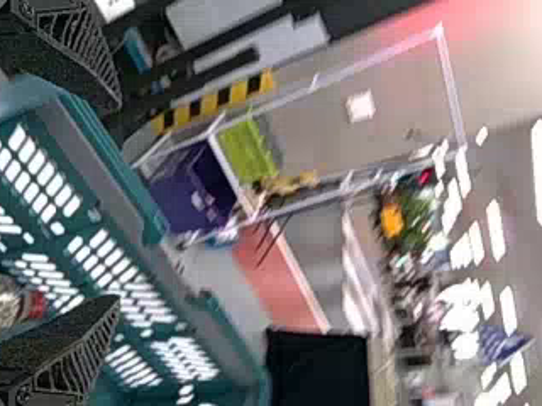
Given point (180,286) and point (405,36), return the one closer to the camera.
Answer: point (180,286)
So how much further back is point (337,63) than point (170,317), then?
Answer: 1.44 m
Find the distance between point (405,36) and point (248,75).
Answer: 0.82 m
